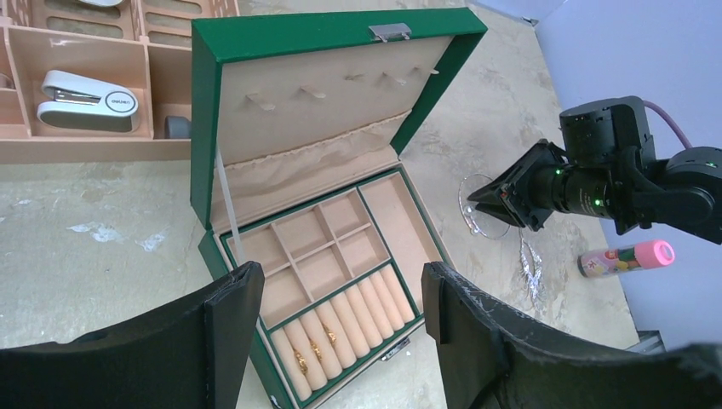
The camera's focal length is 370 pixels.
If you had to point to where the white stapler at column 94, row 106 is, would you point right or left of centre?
Left
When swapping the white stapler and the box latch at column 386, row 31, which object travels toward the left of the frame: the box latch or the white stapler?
The box latch
